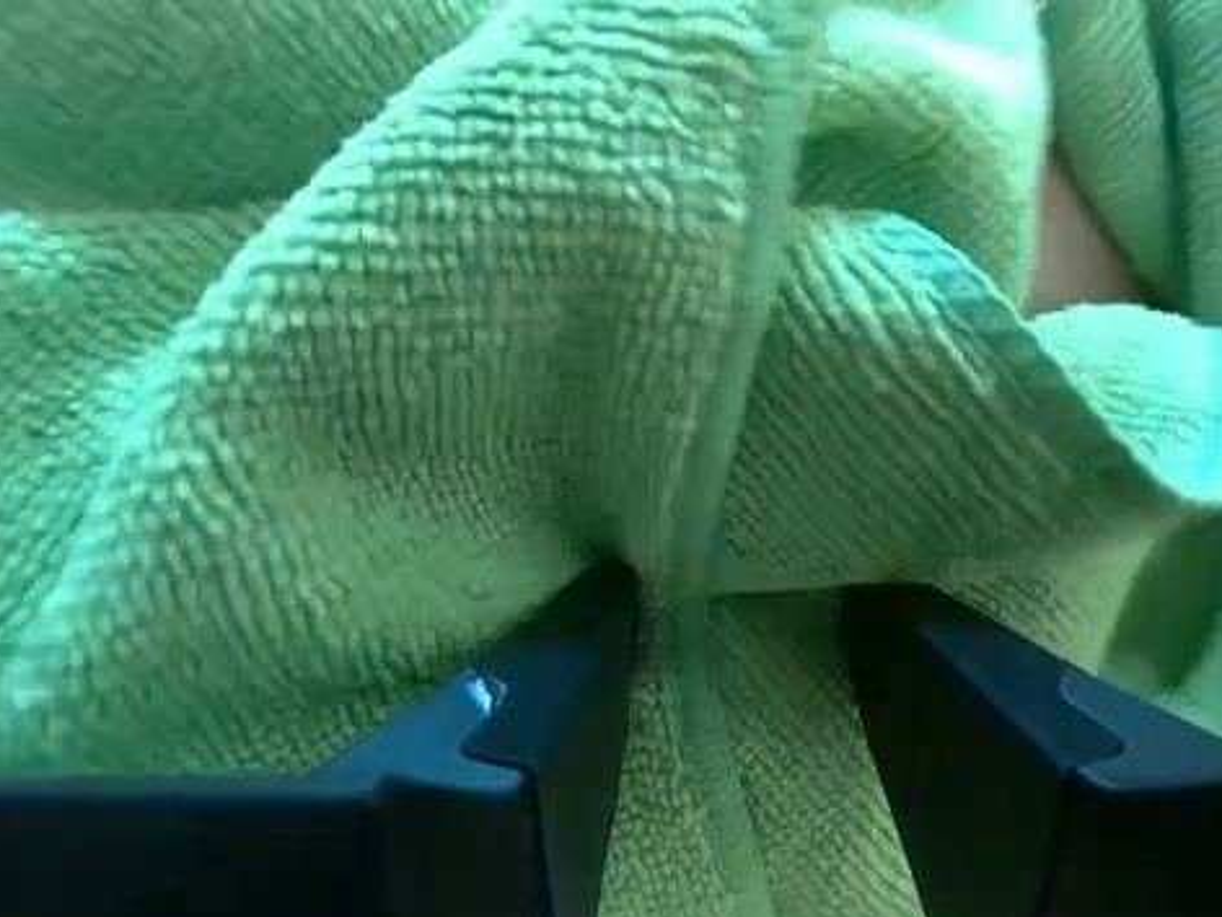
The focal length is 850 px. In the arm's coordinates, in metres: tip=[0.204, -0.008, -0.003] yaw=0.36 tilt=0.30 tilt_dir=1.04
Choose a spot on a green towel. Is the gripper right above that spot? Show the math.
Green towel: pixel (689, 560)
Going straight down, the gripper lands at: (761, 605)
Offset right in the picture: about -0.013 m
Offset up in the picture: about 0.010 m
Picture right, in the arm's axes = (cos(yaw), sin(yaw)) = (cos(0.36), sin(0.36)) = (0.936, 0.352)
Picture up, in the arm's axes = (-sin(yaw), cos(yaw)) = (-0.352, 0.936)
Move = offset right * picture right + offset up * picture up = -0.013 * (0.936, 0.352) + 0.010 * (-0.352, 0.936) = (-0.016, 0.005) m
New position = tip + move = (0.204, -0.008) + (-0.016, 0.005) = (0.188, -0.003) m
Distance to move = sqrt((-0.016)^2 + 0.005^2) = 0.017 m
Lined up (within 0.02 m)? 0.017 < 0.02, so yes
